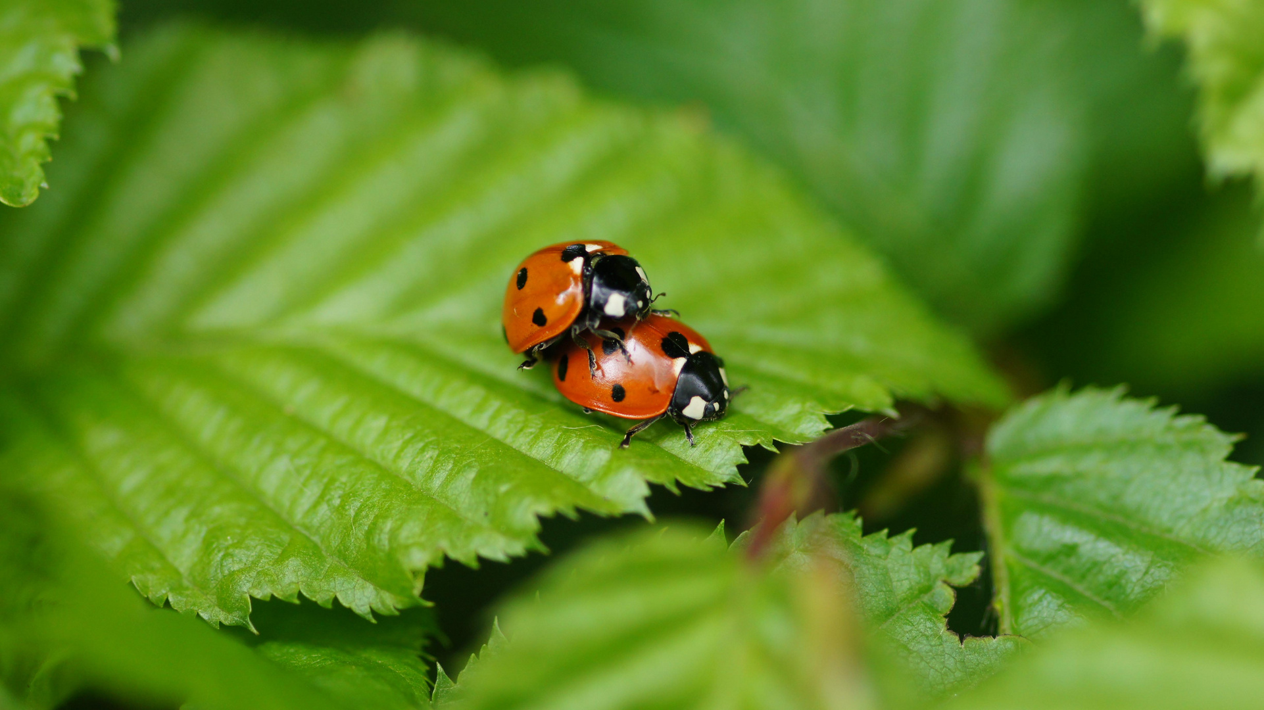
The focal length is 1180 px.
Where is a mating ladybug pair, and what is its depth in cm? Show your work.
Location: (611, 338)
Endpoints: (517, 269), (717, 419)
Apparent span = √((717 - 517)² + (419 - 269)²) = 250 px
Actual span ≈ 1.0 cm
Depth = focal length · actual span / apparent span = 1180 · 1.0 / 250 = 4.7 cm
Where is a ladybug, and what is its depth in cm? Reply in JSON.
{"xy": [646, 374], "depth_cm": 4.7}
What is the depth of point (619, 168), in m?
0.060
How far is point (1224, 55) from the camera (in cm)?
5.0
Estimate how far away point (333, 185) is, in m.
0.058
